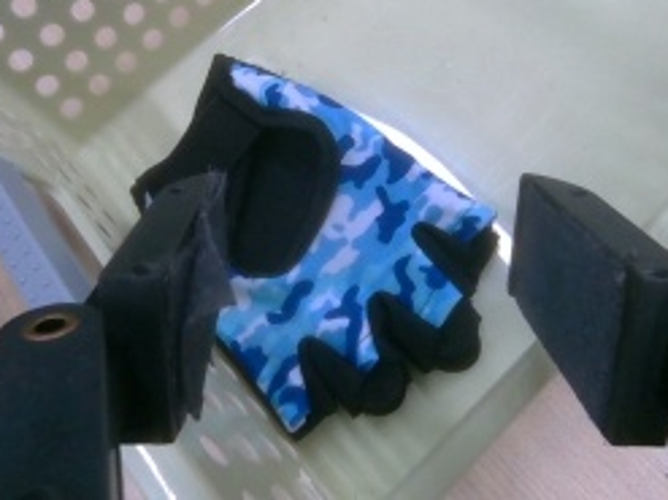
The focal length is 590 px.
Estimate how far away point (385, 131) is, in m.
0.230
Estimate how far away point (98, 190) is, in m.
0.244
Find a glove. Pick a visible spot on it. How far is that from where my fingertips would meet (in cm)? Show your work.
Where the fingertips would meet: at (361, 209), depth ~ 11.2 cm
Glove: at (361, 244), depth ~ 18.4 cm
Ahead = object depth - fingertip depth = 18.4 - 11.2 = 7.2 cm
Right of the fingertips ~ 0.5 cm
Down from the fingertips ~ 1.5 cm
Distance = sqrt(ahead**2 + right**2 + down**2) = sqrt(7.2**2 + 0.5**2 + 1.5**2) = 7.4 cm
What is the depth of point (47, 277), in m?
0.140
